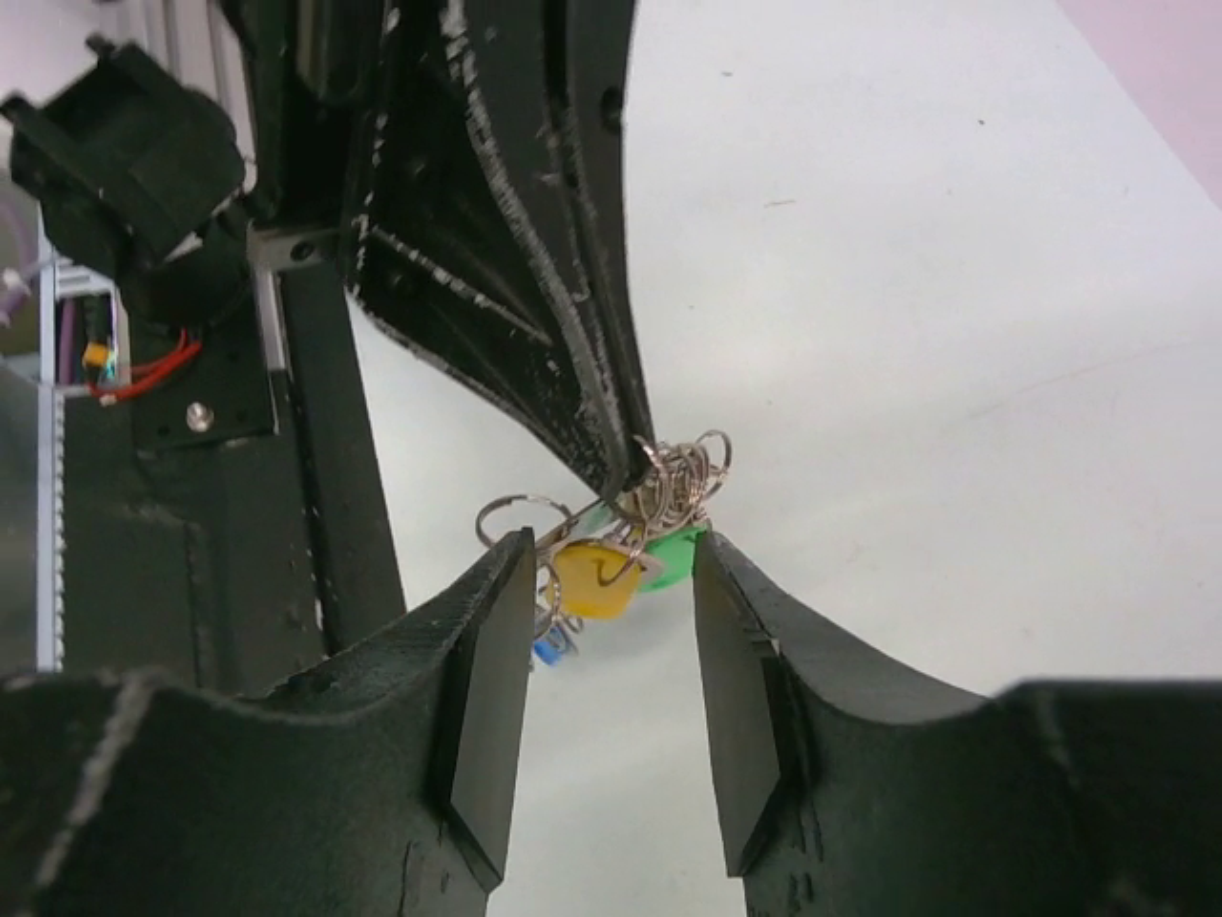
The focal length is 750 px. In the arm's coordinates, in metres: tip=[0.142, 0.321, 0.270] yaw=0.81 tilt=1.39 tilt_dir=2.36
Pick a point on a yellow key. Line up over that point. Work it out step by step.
Yellow key: pixel (583, 564)
Spot straight below the gripper: (591, 615)
Error right in the picture ≈ -0.003 m
Error up in the picture ≈ 0.009 m
Picture right, in the arm's axes = (cos(yaw), sin(yaw)) = (cos(0.81), sin(0.81)) = (0.689, 0.724)
Picture up, in the arm's axes = (-sin(yaw), cos(yaw)) = (-0.724, 0.689)
Move = error right * picture right + error up * picture up = -0.003 * (0.689, 0.724) + 0.009 * (-0.724, 0.689) = (-0.009, 0.004) m
New position = tip + move = (0.142, 0.321) + (-0.009, 0.004) = (0.133, 0.325) m
Distance to move = sqrt((-0.009)^2 + 0.004^2) = 0.010 m
Lined up before moving (within 0.02 m)? 0.010 < 0.02, so yes
